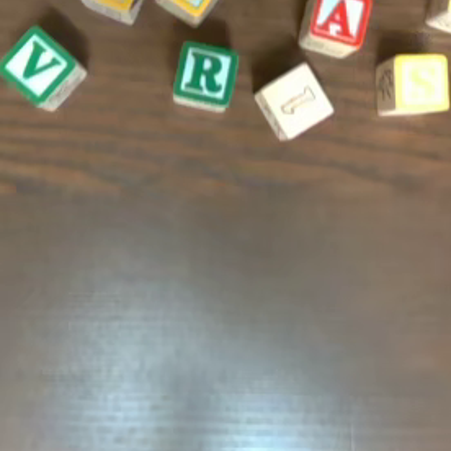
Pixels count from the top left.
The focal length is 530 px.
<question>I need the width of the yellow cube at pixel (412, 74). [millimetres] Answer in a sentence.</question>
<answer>The true width of the yellow cube at pixel (412, 74) is 39 mm.</answer>
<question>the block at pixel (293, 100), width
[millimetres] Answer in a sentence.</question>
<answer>Side to side, the width of the block at pixel (293, 100) is about 34 mm.</answer>
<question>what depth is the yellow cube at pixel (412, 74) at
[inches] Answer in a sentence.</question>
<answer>The camera is separated from the yellow cube at pixel (412, 74) by 11.3 in.</answer>
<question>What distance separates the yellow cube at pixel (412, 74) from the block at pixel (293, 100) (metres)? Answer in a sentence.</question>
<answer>The vector from the yellow cube at pixel (412, 74) to the block at pixel (293, 100) has a length of 0.067 m.</answer>
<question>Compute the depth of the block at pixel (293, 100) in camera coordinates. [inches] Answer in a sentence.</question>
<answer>From the viewpoint of this photo, the block at pixel (293, 100) is 11.1 in away.</answer>
